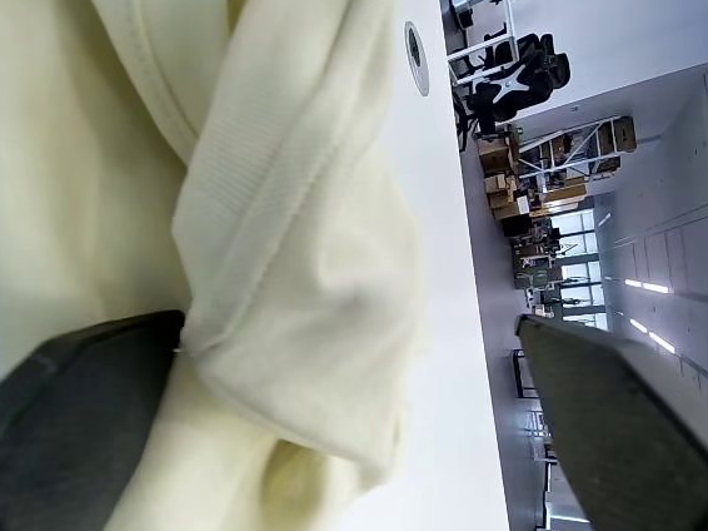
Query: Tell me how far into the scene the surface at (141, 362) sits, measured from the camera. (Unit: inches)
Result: 2.8 inches
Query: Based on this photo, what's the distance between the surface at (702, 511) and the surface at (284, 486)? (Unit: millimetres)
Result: 83 millimetres
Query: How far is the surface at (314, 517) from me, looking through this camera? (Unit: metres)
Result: 0.097 metres
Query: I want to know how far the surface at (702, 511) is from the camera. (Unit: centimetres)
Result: 4.6 centimetres
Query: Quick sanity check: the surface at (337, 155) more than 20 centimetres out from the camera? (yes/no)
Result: No
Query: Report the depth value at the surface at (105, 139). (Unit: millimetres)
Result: 91 millimetres
